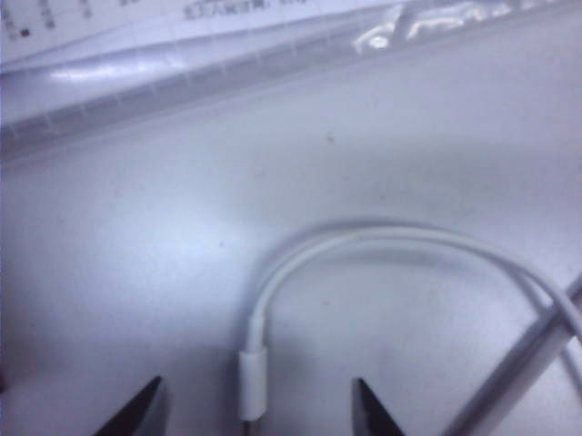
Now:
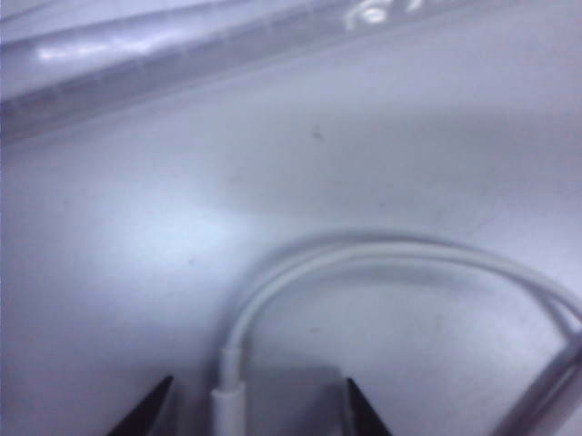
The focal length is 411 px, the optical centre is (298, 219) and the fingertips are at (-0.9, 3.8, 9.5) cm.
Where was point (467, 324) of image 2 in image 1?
[454, 298]
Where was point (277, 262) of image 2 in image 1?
[293, 245]
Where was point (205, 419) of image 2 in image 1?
[232, 378]
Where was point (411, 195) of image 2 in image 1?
[409, 190]
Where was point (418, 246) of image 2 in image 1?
[414, 231]
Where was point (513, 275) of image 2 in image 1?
[493, 256]
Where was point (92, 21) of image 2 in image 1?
[113, 49]
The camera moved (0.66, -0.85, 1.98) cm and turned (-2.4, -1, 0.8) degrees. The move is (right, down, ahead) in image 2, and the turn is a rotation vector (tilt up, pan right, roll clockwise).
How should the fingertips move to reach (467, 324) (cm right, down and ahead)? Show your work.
In image 1: (454, 298)
Lens distortion: small
Corrected for the turn = (454, 298) rotated by (2.4, 1, -0.8) degrees = (462, 279)
Shift in y = 279 - 324 = -45 px
Pixels from centre = 279 - 219 = 60 px
Depth = (focal length · move down - pixels from centre · move ahead) / shift = (411 · (-0.85) - 60 · 1.98) / (-45) = (-349.35 - 118.8) / (-45) = -468.15 / (-45) = 10.4 cm
Right of the camera = (x - centre x) · depth / focal length = (467 - 298) · 10.4 / 411 = 4.3 cm
Down from the camera = (y - centre y) · depth / focal length = (324 - 219) · 10.4 / 411 = 2.7 cm
From the fingertips = (right, down, depth) - fingertips = (4.3, 2.7, 10.4) - (-0.9, 3.8, 9.5) = (5.2, -1.1, 0.9) cm
Between the fingers? no
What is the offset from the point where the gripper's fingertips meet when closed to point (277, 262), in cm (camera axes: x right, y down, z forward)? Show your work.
In image 1: (293, 245)
Lens distortion: small
Corrected for the turn = (293, 245) rotated by (2.4, 1, -0.8) degrees = (300, 228)
Shift in y = 228 - 262 = -34 px
Pixels from centre = 228 - 219 = 9 px
Depth = (focal length · move down - pixels from centre · move ahead) / shift = (411 · (-0.85) - 9 · 1.98) / (-34) = (-349.35 - 17.82) / (-34) = -367.17 / (-34) = 10.8 cm
Right of the camera = (x - centre x) · depth / focal length = (277 - 298) · 10.8 / 411 = -0.6 cm
Down from the camera = (y - centre y) · depth / focal length = (262 - 219) · 10.8 / 411 = 1.1 cm
From the fingertips = (right, down, depth) - fingertips = (-0.6, 1.1, 10.8) - (-0.9, 3.8, 9.5) = (0.3, -2.7, 1.3) cm
Between the fingers? no
